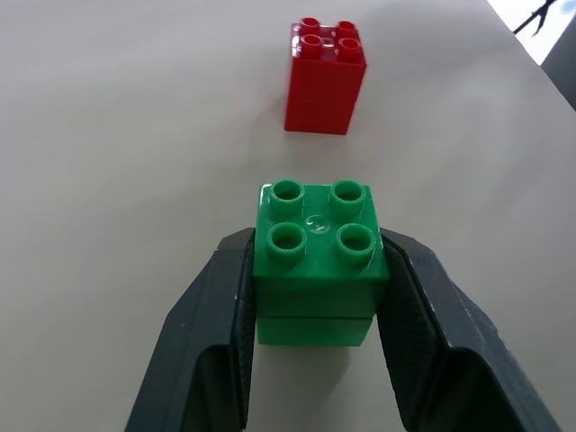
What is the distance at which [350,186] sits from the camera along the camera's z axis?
0.089 meters

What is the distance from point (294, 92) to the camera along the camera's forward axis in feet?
0.566

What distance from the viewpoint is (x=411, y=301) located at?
0.066 m

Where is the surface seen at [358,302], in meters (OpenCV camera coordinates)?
(0.017, 0.020, 0.084)

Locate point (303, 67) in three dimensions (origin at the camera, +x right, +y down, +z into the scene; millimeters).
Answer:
(7, -70, 164)

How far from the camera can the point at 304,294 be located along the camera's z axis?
3.23 inches

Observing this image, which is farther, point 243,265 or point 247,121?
point 247,121

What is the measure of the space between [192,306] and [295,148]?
132 mm

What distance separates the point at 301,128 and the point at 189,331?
0.146 m

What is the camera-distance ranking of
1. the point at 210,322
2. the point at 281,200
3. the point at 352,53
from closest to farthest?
the point at 210,322
the point at 281,200
the point at 352,53

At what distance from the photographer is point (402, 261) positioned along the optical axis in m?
0.073

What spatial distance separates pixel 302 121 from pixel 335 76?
0.028m

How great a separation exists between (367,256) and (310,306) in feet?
0.068

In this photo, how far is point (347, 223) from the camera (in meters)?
0.086

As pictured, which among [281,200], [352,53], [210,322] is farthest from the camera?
[352,53]

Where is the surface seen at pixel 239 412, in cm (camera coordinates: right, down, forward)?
(-0.9, 3.6, 6.5)

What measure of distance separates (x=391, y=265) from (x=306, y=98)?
0.395 feet

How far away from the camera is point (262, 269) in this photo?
0.078 m

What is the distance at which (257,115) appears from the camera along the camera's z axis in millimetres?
195

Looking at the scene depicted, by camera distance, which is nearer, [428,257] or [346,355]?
[428,257]

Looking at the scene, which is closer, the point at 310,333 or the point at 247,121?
the point at 310,333

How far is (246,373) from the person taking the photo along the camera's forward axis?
0.216 feet

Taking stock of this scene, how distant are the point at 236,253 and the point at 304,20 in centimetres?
14.8
